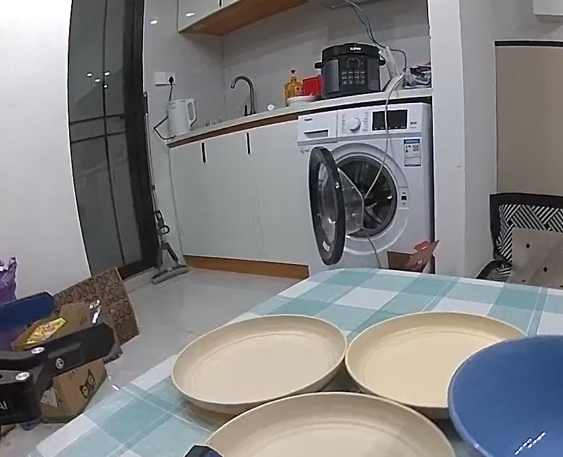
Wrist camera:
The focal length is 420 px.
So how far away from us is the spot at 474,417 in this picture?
Roughly 0.22 m.

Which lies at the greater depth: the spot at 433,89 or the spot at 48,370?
The spot at 433,89.

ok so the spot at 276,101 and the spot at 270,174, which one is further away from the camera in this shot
The spot at 276,101.

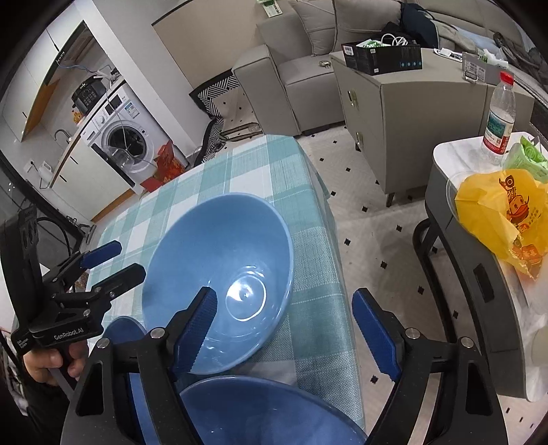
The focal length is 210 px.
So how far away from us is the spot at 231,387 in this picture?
Roughly 0.12 m.

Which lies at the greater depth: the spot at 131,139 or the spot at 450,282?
The spot at 131,139.

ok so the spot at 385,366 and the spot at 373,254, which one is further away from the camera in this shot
The spot at 373,254.

